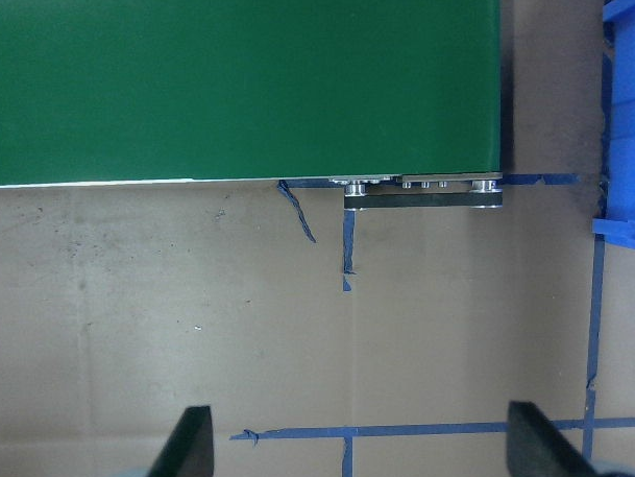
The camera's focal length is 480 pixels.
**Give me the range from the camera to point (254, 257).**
Roughly 450 millimetres.

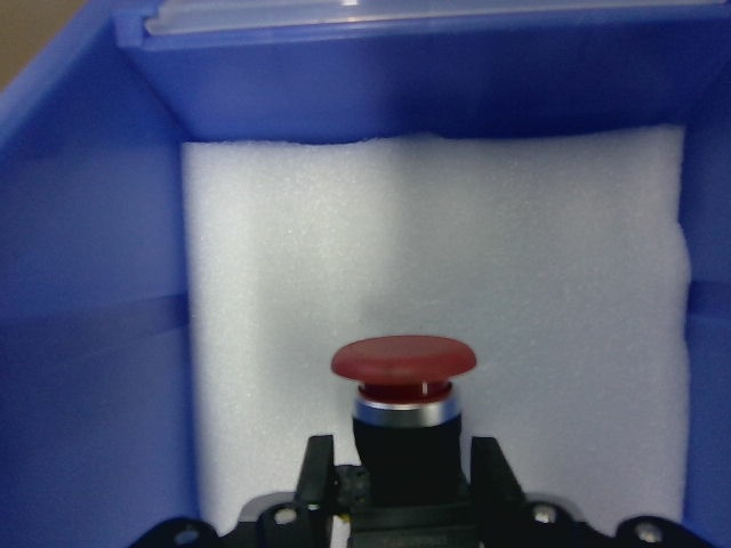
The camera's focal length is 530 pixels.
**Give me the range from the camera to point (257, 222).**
Roughly 186 millimetres.

